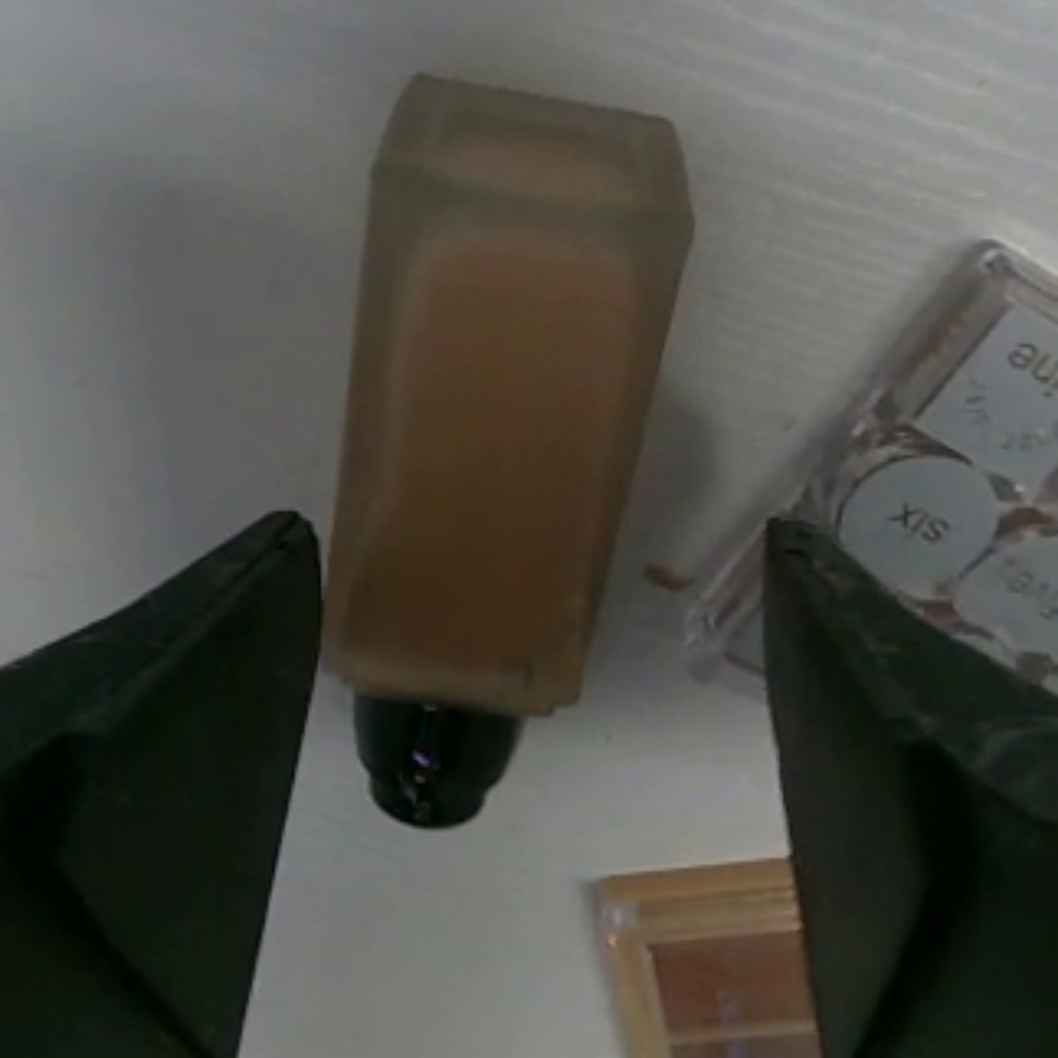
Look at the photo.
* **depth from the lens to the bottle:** 126 millimeters
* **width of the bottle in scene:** 31 millimeters
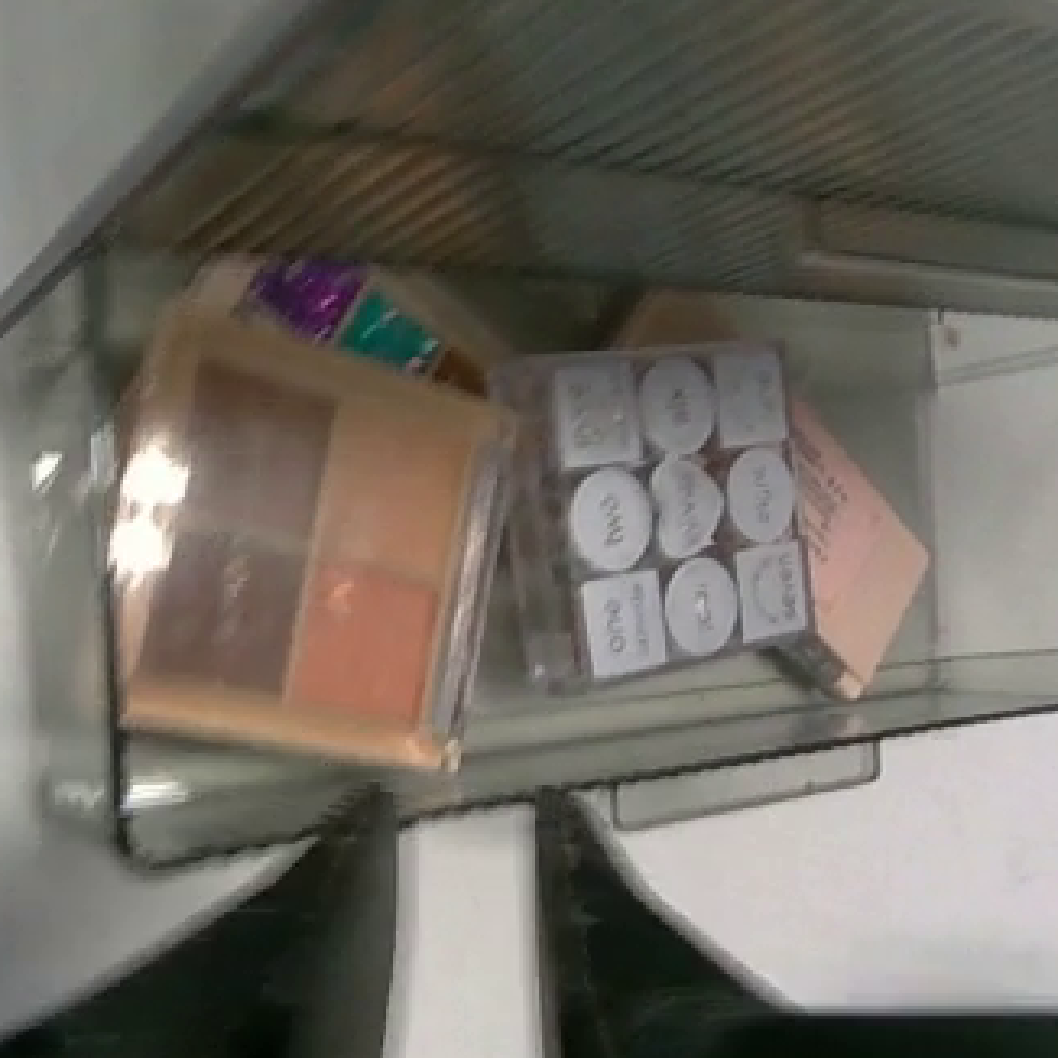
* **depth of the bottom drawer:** 356 millimeters
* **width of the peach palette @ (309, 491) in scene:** 68 millimeters
